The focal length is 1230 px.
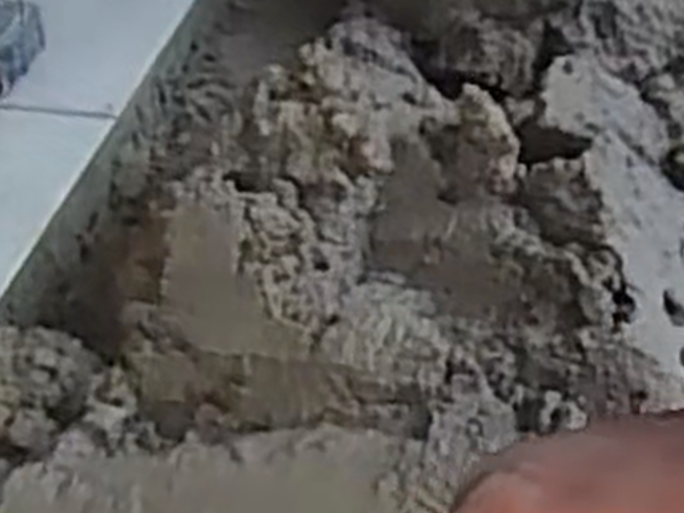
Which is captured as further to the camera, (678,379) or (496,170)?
(496,170)

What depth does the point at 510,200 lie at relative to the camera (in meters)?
0.636

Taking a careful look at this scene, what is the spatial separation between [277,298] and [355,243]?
0.061 meters

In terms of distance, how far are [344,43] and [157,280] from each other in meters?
0.279

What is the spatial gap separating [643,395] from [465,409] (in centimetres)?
8.0

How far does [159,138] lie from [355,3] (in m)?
0.176

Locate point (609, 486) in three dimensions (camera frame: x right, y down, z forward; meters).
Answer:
(0.077, 0.066, 0.356)

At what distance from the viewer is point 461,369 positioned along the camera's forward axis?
0.578 m

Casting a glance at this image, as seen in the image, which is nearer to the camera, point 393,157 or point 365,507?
point 365,507

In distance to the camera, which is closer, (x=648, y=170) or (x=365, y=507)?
(x=365, y=507)

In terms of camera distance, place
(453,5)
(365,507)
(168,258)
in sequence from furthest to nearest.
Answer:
1. (453,5)
2. (168,258)
3. (365,507)

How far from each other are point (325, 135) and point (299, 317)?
0.108 meters

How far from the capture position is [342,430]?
57.7 centimetres

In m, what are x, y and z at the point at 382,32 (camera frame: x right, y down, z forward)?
(0.028, -0.154, 0.848)

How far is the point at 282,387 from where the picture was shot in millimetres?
591

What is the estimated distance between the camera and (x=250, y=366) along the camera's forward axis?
0.597 meters

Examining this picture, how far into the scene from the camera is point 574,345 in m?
0.577

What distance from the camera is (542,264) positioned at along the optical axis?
60.6 centimetres

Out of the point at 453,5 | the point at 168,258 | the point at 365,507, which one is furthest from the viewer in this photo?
the point at 453,5

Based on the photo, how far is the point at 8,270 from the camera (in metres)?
0.692

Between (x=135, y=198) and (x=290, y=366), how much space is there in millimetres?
239

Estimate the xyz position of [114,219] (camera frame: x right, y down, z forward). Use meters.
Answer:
(-0.143, -0.023, 0.769)

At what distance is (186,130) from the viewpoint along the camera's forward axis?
2.764 ft
